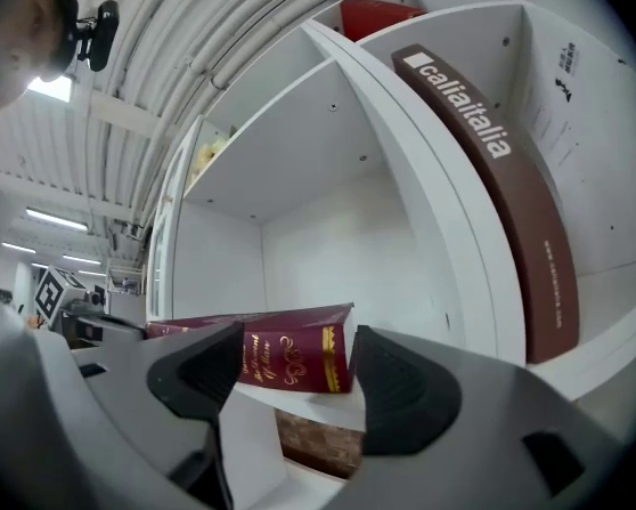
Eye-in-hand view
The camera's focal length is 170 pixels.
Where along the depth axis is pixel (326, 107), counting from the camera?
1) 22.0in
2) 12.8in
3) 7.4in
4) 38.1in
3
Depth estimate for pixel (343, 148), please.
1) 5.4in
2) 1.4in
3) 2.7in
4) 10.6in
4
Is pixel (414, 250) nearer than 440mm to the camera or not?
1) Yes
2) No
1
